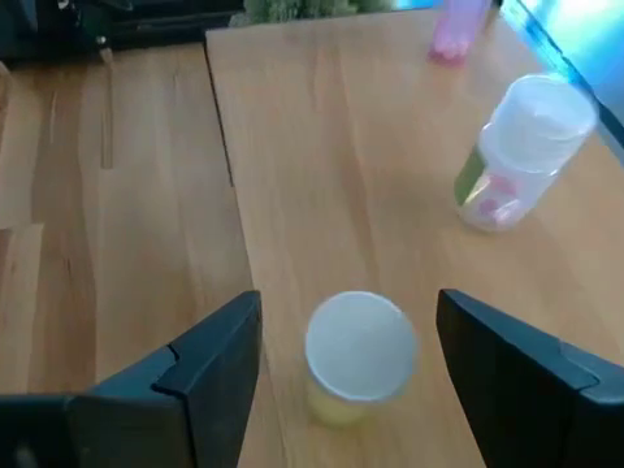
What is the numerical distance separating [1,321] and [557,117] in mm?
363

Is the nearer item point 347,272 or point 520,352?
point 520,352

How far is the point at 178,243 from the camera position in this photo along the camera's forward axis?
34.3cm

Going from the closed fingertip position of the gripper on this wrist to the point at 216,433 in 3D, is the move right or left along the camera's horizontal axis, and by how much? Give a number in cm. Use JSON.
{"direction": "left", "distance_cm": 2.8}

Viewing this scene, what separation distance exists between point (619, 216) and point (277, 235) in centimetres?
15.9

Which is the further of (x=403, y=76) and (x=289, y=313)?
(x=403, y=76)

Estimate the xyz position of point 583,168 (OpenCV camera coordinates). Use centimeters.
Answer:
(13.5, -3.3, 20.7)

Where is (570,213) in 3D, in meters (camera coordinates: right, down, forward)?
(0.120, -0.009, 0.193)

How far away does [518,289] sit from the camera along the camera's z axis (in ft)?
0.565

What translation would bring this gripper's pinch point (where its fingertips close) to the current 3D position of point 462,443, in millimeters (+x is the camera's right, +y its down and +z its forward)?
(39, 53, 33)

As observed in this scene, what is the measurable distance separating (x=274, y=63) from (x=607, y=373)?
223 mm

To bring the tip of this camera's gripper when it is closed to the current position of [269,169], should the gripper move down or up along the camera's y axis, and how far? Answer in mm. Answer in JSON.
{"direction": "up", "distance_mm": 49}

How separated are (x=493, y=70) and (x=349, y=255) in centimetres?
15.3

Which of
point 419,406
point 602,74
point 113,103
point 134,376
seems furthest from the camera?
point 602,74

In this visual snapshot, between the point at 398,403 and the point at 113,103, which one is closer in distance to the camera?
the point at 398,403

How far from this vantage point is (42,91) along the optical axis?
0.427 m

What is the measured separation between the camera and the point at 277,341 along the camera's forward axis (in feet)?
0.520

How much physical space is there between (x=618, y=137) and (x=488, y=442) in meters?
1.950

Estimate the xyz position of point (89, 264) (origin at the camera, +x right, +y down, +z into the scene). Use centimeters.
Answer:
(-17.5, 2.4, 33.0)

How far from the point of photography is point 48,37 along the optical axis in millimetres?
439

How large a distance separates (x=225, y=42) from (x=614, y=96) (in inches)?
79.36

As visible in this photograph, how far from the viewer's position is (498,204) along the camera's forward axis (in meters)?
0.171

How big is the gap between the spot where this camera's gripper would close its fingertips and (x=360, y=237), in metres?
0.076

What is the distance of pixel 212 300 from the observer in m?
0.319

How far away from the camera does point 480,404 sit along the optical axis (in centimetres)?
8.4

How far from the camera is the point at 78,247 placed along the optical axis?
33.7cm

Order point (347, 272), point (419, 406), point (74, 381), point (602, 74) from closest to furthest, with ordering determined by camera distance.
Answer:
1. point (419, 406)
2. point (347, 272)
3. point (74, 381)
4. point (602, 74)
